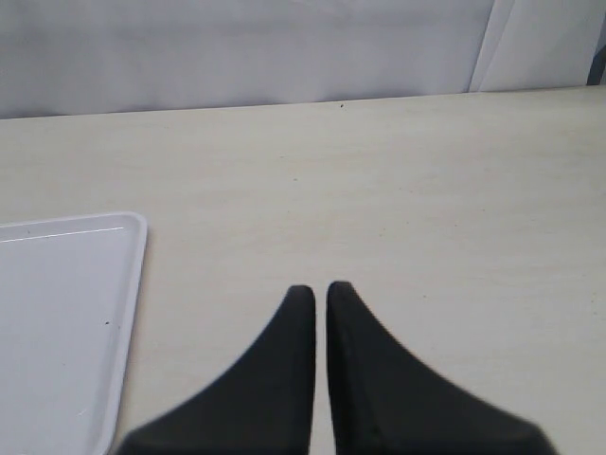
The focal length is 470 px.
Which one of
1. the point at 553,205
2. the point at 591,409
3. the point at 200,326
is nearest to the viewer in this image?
the point at 591,409

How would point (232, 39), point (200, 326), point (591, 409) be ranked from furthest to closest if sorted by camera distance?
1. point (232, 39)
2. point (200, 326)
3. point (591, 409)

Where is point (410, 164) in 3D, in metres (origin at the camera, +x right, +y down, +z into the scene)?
(0.130, -0.054, 0.559)

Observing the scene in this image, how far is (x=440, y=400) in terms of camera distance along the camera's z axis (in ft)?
0.221

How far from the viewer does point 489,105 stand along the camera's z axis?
70.0 centimetres

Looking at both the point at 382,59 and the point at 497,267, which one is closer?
the point at 497,267

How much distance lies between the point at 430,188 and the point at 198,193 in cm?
25.6

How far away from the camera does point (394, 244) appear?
1.437 ft

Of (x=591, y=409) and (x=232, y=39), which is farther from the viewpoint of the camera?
(x=232, y=39)

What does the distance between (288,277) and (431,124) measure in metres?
0.358

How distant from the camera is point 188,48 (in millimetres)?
665

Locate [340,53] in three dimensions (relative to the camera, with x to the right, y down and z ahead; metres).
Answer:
(0.056, -0.226, 0.681)

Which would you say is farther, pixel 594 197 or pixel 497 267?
pixel 594 197

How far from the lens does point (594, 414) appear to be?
11.78 inches

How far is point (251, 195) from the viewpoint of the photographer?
508 millimetres

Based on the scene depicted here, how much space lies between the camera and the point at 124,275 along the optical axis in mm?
408

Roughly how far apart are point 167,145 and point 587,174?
0.507 m

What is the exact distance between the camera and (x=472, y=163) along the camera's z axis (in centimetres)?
56.1

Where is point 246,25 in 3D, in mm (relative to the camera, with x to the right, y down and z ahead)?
(-77, -254, 649)

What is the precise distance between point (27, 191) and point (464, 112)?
0.575 meters

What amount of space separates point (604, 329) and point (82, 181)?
1.720 ft

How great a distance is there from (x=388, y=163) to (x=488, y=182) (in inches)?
4.45

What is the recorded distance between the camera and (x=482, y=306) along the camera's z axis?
374 millimetres
